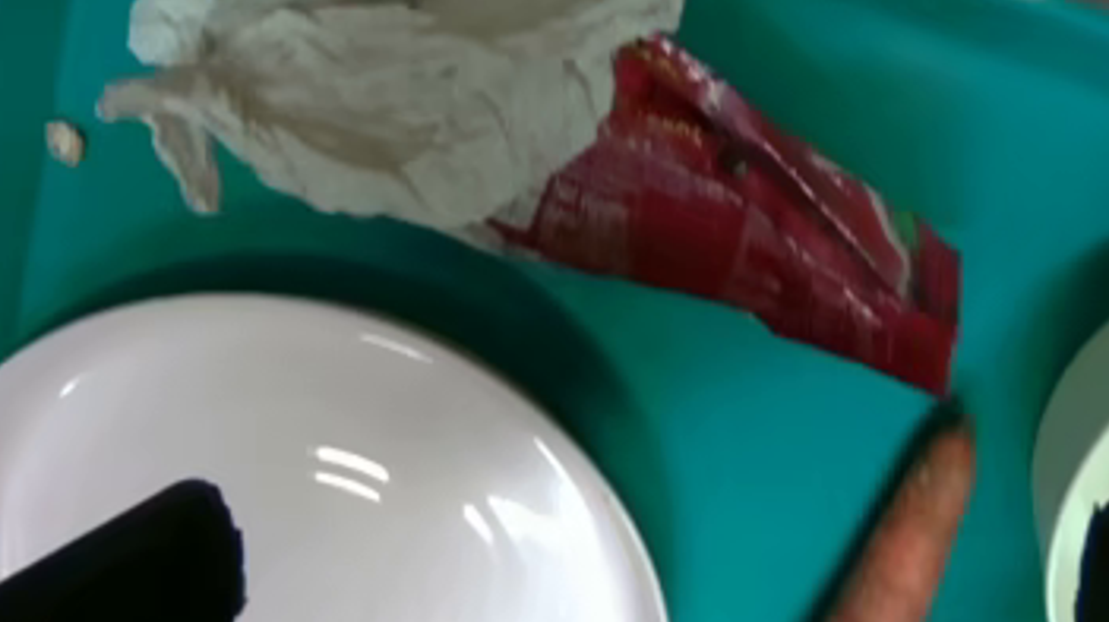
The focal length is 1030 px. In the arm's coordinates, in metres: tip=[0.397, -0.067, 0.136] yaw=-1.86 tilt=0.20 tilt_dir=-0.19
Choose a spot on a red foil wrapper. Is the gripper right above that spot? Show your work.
Red foil wrapper: at (699, 206)
Spot straight below the gripper: (670, 191)
Error right in the image ~ 0.006 m
Error up in the image ~ -0.002 m
Image right, in the arm's axes = (cos(yaw), sin(yaw)) = (cos(-1.86), sin(-1.86)) = (-0.285, -0.958)
Image up, in the arm's axes = (-sin(yaw), cos(yaw)) = (0.958, -0.285)
Move = error right * image right + error up * image up = 0.006 * (-0.285, -0.958) + (-0.002) * (0.958, -0.285) = (-0.004, -0.005) m
New position = tip + move = (0.397, -0.067) + (-0.004, -0.005) = (0.393, -0.072) m
Length of the move = sqrt((-0.004)**2 + (-0.005)**2) = 0.006 m
Lined up (within 0.02 m)? 0.006 < 0.02, so yes
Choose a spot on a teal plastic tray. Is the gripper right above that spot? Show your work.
Teal plastic tray: at (1107, 156)
Spot straight below the gripper: (670, 191)
Error right in the image ~ 0.096 m
Error up in the image ~ 0.006 m
Image right, in the arm's axes = (cos(yaw), sin(yaw)) = (cos(-1.86), sin(-1.86)) = (-0.285, -0.958)
Image up, in the arm's axes = (-sin(yaw), cos(yaw)) = (0.958, -0.285)
Move = error right * image right + error up * image up = 0.096 * (-0.285, -0.958) + 0.006 * (0.958, -0.285) = (-0.022, -0.094) m
New position = tip + move = (0.397, -0.067) + (-0.022, -0.094) = (0.375, -0.161) m
Length of the move = sqrt((-0.022)**2 + (-0.094)**2) = 0.097 m
Lined up (within 0.02 m)? 0.097 >= 0.02, so no
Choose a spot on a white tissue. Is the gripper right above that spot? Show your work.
White tissue: at (396, 77)
Spot straight below the gripper: (670, 191)
Error right in the image ~ -0.049 m
Error up in the image ~ 0.027 m
Image right, in the arm's axes = (cos(yaw), sin(yaw)) = (cos(-1.86), sin(-1.86)) = (-0.285, -0.958)
Image up, in the arm's axes = (-sin(yaw), cos(yaw)) = (0.958, -0.285)
Move = error right * image right + error up * image up = -0.049 * (-0.285, -0.958) + 0.027 * (0.958, -0.285) = (0.040, 0.039) m
New position = tip + move = (0.397, -0.067) + (0.040, 0.039) = (0.437, -0.028) m
Length of the move = sqrt(0.040**2 + 0.039**2) = 0.056 m
Lined up (within 0.02 m)? 0.056 >= 0.02, so no
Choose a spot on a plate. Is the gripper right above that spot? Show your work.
Plate: at (453, 617)
Spot straight below the gripper: (670, 191)
Error right in the image ~ -0.053 m
Error up in the image ~ -0.116 m
Image right, in the arm's axes = (cos(yaw), sin(yaw)) = (cos(-1.86), sin(-1.86)) = (-0.285, -0.958)
Image up, in the arm's axes = (-sin(yaw), cos(yaw)) = (0.958, -0.285)
Move = error right * image right + error up * image up = -0.053 * (-0.285, -0.958) + (-0.116) * (0.958, -0.285) = (-0.096, 0.084) m
New position = tip + move = (0.397, -0.067) + (-0.096, 0.084) = (0.301, 0.017) m
Length of the move = sqrt((-0.096)**2 + 0.084**2) = 0.128 m
Lined up (within 0.02 m)? 0.128 >= 0.02, so no
